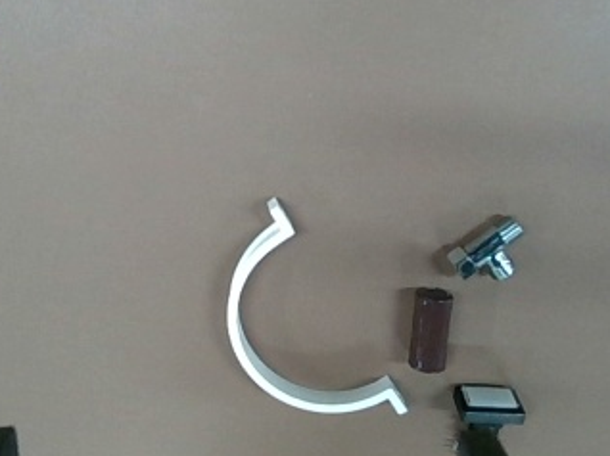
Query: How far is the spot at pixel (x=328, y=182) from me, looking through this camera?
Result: approx. 22.4 inches
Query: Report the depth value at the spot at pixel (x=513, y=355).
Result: approx. 24.2 inches
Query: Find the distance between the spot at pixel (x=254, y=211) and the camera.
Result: approx. 22.5 inches
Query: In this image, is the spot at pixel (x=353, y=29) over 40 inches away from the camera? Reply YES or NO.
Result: NO
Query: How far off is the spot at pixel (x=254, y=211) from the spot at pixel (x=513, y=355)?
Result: approx. 9.5 inches
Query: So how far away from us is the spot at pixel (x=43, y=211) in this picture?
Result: approx. 22.3 inches
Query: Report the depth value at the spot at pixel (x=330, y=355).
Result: approx. 23.9 inches
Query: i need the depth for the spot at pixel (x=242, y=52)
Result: approx. 21.3 inches
